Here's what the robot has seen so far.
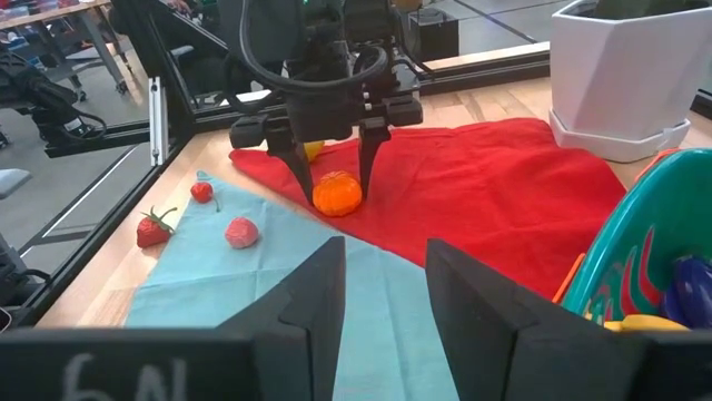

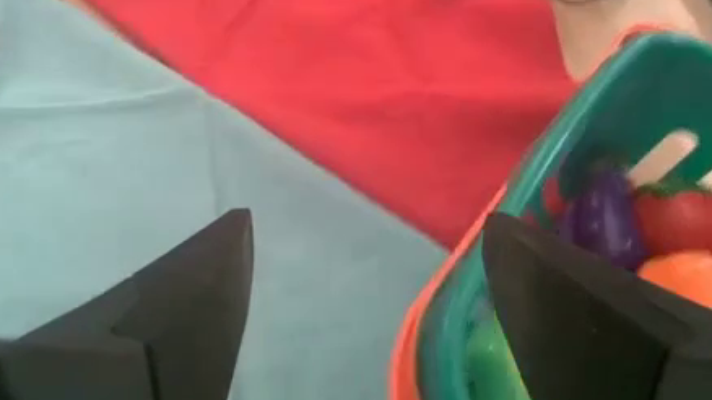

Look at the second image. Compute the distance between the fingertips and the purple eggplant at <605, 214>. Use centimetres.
18.5 cm

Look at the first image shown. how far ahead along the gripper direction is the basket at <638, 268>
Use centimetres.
10.1 cm

